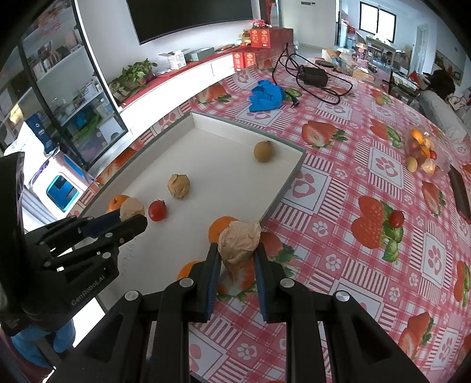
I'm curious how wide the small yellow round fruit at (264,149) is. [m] 0.027
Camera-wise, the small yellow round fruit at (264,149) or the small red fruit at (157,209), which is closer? small red fruit
